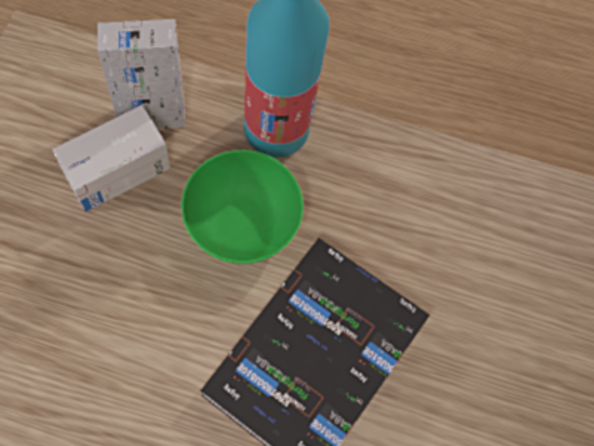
how far away is pixel x=334, y=48 from the camera in this shot
[cm]

Around 186.2 centimeters

In this picture, how far from the camera is the box at x=113, y=157? [cm]

Around 93.8 centimeters

What's the range from the camera to the book at x=314, y=357? [cm]

Around 90.6 centimeters

depth of the bottle at x=283, y=64
[cm]

Around 82.9 centimeters

